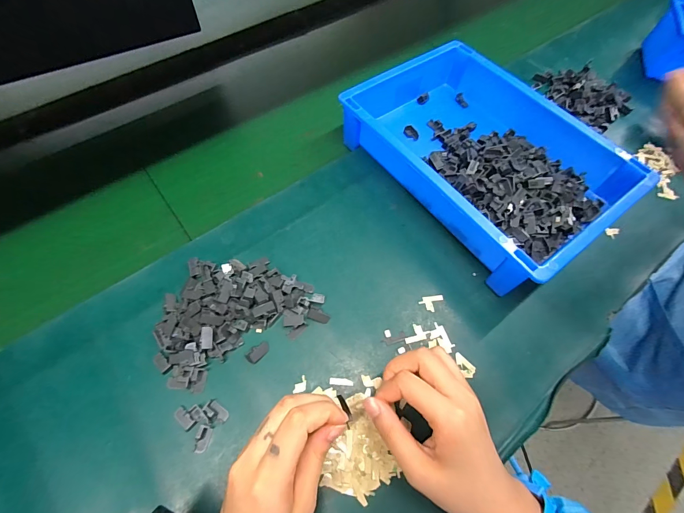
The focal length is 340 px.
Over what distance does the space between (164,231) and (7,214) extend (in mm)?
254

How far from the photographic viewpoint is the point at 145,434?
0.291 metres

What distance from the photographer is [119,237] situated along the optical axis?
38.9 cm

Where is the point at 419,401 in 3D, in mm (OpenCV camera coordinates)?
(58, 109, 251)

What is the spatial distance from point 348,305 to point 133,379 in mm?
212

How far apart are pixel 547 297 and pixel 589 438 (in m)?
0.880

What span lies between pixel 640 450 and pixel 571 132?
3.374 feet

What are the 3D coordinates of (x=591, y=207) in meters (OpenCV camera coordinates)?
(0.290, -0.057, 0.389)

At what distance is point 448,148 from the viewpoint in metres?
0.436

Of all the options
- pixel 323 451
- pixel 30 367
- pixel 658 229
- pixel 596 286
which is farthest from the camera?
pixel 658 229

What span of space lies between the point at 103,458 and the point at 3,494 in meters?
0.074

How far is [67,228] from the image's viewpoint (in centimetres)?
39.5

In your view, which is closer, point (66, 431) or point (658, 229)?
point (66, 431)

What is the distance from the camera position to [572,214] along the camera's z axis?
38.3cm

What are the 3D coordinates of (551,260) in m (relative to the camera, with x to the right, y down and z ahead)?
(0.193, 0.003, 0.308)

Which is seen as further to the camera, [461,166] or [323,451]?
[461,166]

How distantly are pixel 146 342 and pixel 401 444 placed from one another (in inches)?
9.77

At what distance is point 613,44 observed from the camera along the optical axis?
1.878 ft

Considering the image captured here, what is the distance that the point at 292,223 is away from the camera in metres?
0.389

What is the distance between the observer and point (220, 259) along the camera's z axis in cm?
36.0

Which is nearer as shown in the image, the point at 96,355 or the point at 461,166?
the point at 96,355

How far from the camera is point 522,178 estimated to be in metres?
0.388

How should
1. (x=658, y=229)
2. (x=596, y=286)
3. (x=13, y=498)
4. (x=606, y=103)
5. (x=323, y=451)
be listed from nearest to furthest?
(x=323, y=451) < (x=13, y=498) < (x=596, y=286) < (x=658, y=229) < (x=606, y=103)
